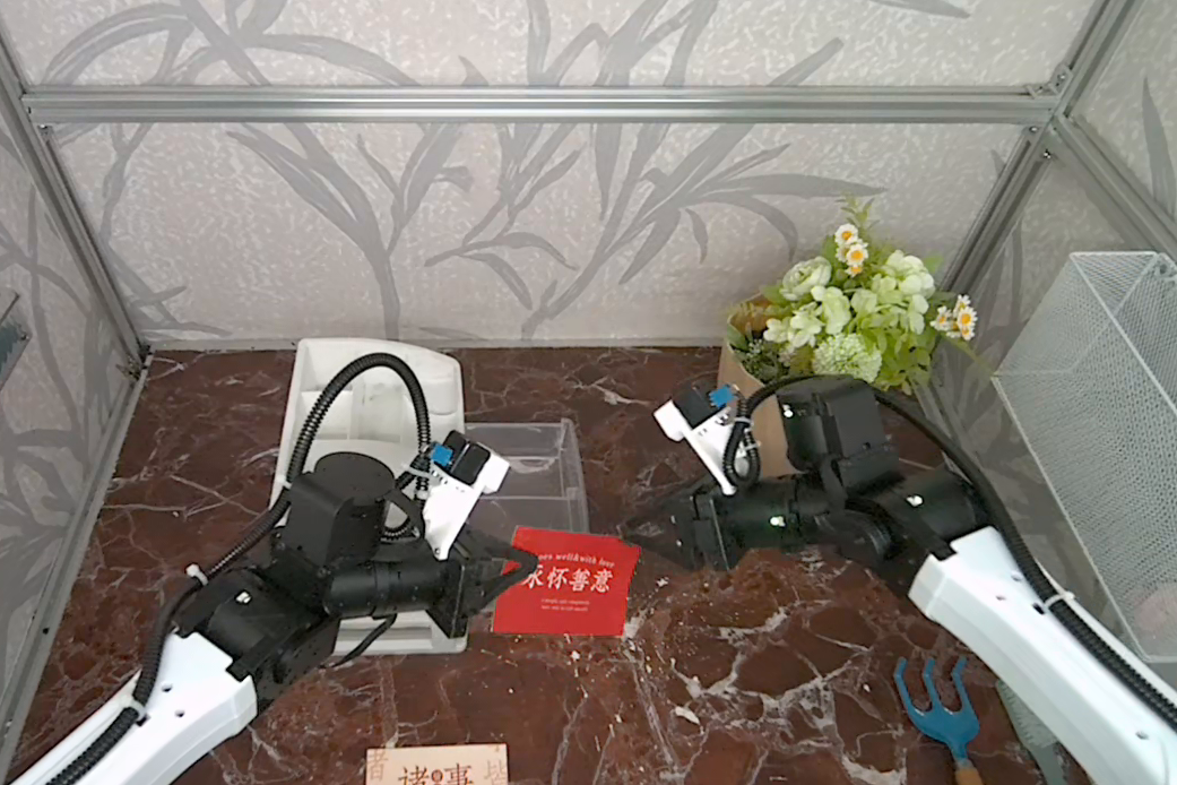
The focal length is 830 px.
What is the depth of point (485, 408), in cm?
116.2
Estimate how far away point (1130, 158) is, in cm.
88.9
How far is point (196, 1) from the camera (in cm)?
89.2
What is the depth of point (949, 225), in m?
1.12
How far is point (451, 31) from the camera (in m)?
0.92
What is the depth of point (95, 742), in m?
0.46
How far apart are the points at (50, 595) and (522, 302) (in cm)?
73.1
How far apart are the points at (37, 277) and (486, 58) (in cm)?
61.4
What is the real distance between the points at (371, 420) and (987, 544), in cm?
57.0
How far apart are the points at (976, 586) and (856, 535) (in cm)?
7.7
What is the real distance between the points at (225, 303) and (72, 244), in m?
0.21
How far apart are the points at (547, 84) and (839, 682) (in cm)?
74.9
